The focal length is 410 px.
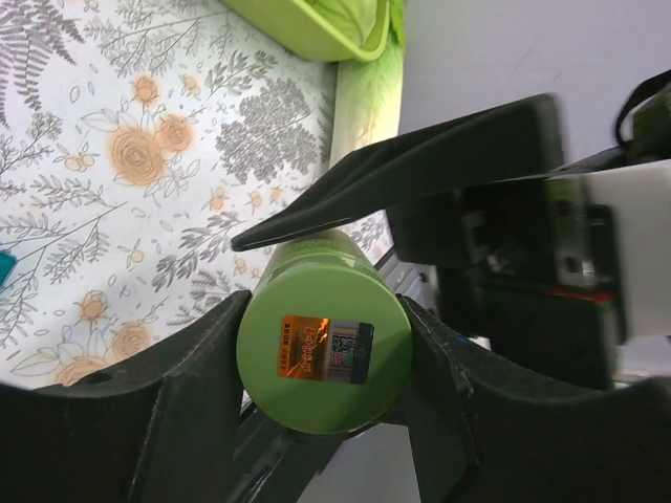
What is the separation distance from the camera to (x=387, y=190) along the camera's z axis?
145 millimetres

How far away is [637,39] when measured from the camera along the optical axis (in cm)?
44.1

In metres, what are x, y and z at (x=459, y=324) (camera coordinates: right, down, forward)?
(0.061, 0.032, 0.189)

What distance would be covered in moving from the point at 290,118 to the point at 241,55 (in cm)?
8.2

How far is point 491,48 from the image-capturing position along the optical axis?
51.6 cm

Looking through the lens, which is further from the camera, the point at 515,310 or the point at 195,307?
the point at 195,307

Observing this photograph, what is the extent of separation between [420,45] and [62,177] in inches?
18.83

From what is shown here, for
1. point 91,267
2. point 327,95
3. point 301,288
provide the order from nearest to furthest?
1. point 301,288
2. point 91,267
3. point 327,95

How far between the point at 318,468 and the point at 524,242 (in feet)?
1.282

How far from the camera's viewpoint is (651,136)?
163 mm

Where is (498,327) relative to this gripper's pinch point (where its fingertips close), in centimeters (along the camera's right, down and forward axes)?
(7.2, 1.2, 2.0)

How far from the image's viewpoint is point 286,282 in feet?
0.357

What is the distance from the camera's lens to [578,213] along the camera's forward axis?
134 mm

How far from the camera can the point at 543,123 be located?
113 millimetres

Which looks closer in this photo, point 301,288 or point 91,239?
point 301,288

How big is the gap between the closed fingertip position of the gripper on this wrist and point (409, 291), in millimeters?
484

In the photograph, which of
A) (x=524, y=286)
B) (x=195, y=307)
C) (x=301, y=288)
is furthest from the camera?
(x=195, y=307)

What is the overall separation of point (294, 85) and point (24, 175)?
29.1 cm

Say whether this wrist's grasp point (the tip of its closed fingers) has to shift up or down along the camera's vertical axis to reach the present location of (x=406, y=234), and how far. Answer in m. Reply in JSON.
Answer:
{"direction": "up", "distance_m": 0.028}

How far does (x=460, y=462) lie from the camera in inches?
2.99

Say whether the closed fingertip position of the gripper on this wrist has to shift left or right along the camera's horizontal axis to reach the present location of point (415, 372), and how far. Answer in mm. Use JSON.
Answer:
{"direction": "right", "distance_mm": 26}

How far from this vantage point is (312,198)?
0.180 meters

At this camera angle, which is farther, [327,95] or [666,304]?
[327,95]

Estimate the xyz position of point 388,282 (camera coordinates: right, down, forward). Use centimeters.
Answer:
(8.6, 3.8, 58.0)

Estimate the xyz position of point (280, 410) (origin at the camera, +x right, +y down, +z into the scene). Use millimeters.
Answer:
(-13, 43, 114)

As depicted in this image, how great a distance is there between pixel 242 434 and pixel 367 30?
1.417 ft

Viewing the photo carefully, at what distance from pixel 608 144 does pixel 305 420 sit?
545mm
